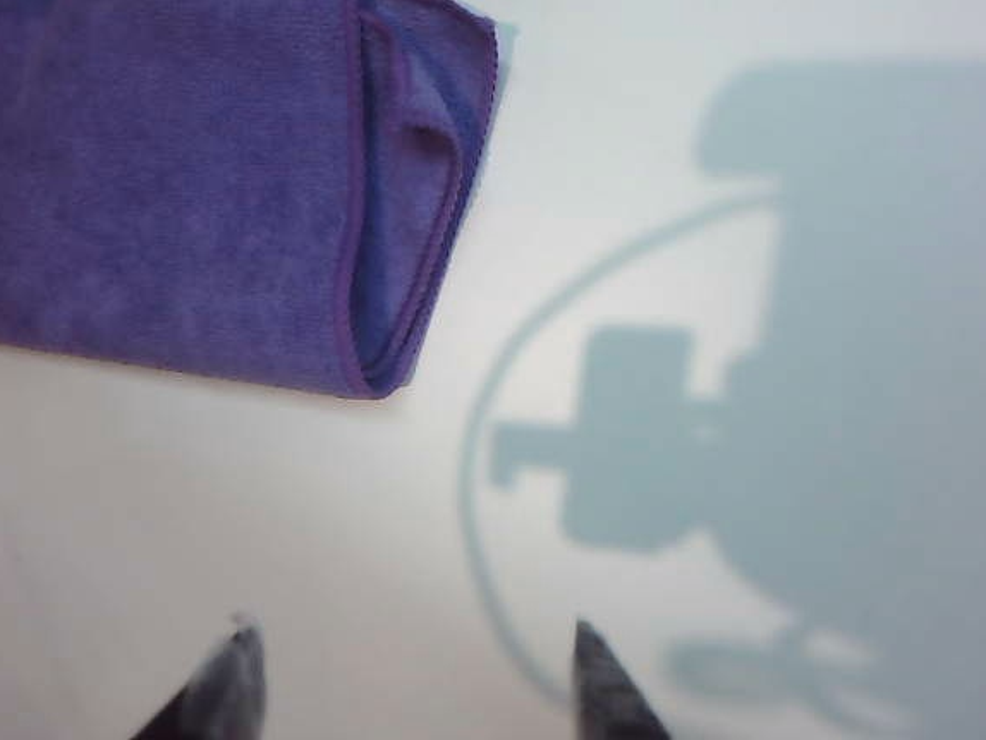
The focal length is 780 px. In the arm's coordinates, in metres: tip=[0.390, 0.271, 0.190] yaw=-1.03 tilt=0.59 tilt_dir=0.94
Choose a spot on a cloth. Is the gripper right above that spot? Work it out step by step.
Cloth: at (176, 155)
Going straight down, the gripper lands at: (594, 446)
Error right in the picture ≈ -0.135 m
Error up in the picture ≈ 0.090 m
Picture right, in the arm's axes = (cos(yaw), sin(yaw)) = (cos(-1.03), sin(-1.03)) = (0.515, -0.857)
Picture up, in the arm's axes = (-sin(yaw), cos(yaw)) = (0.857, 0.515)
Move = error right × picture right + error up × picture up = -0.135 × (0.515, -0.857) + 0.090 × (0.857, 0.515) = (0.008, 0.162) m
New position = tip + move = (0.390, 0.271) + (0.008, 0.162) = (0.398, 0.433) m
Distance to move = √(0.008² + 0.162²) = 0.162 m
Lined up (within 0.02 m)? 0.162 ≥ 0.02, so no
